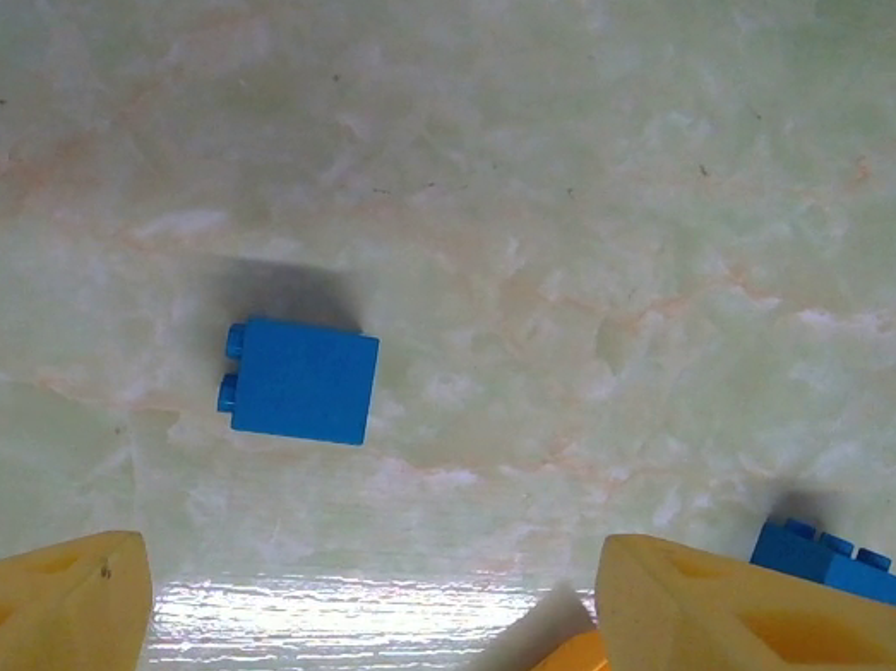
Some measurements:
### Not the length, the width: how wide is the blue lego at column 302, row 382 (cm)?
The blue lego at column 302, row 382: about 4 cm.

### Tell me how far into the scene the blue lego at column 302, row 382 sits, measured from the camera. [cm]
Roughly 19 cm from the viewpoint.

